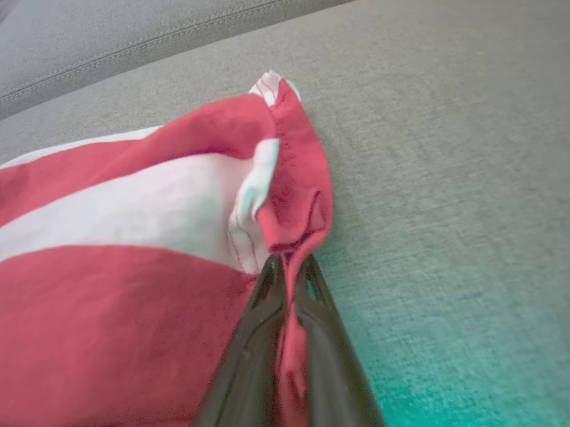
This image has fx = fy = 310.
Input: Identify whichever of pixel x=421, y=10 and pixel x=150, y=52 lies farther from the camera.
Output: pixel x=150, y=52
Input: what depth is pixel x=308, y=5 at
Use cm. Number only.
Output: 36.9
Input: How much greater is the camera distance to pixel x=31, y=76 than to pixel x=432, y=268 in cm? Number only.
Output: 28.2
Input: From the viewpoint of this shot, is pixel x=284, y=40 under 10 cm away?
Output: nope
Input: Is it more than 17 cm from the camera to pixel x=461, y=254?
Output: nope
